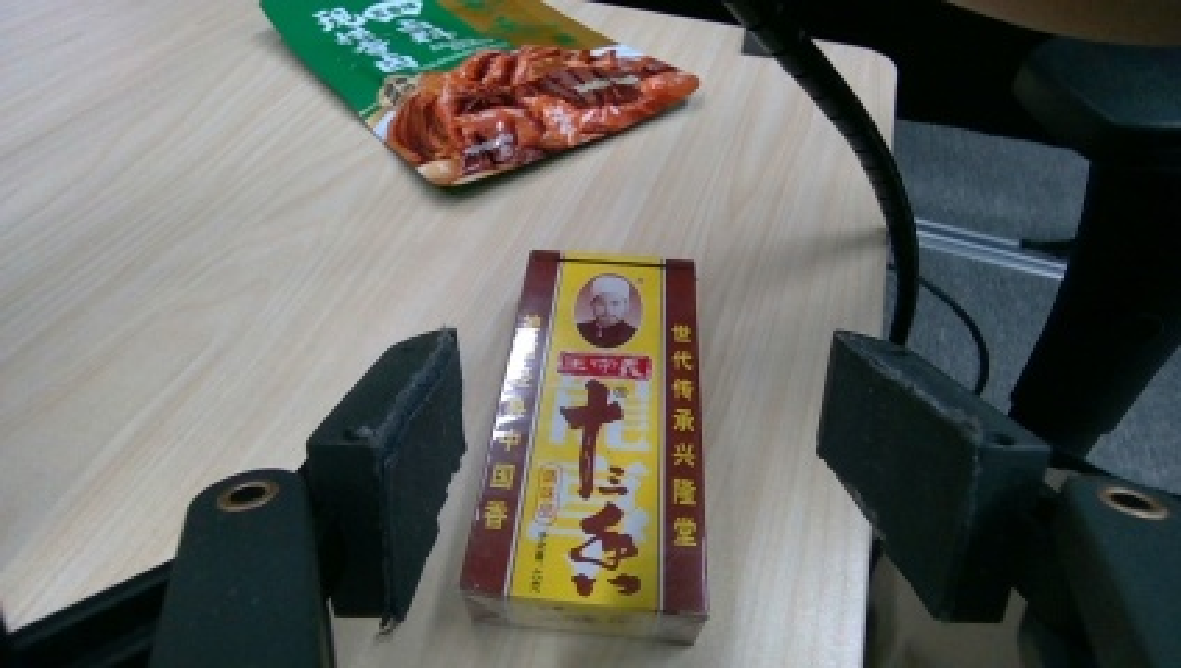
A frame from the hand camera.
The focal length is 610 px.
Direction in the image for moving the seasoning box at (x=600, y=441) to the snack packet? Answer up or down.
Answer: up
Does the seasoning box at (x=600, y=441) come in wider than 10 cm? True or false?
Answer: False.
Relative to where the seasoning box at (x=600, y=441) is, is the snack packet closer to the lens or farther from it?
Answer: farther
